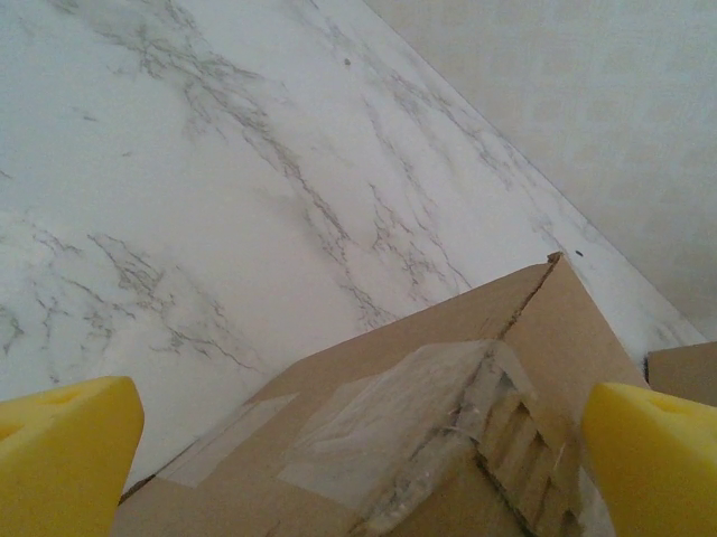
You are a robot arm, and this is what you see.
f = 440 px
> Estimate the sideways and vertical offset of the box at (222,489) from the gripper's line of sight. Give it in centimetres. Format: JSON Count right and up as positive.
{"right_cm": -3.5, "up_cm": -3.0}
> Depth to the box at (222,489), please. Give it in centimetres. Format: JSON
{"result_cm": 10.9}
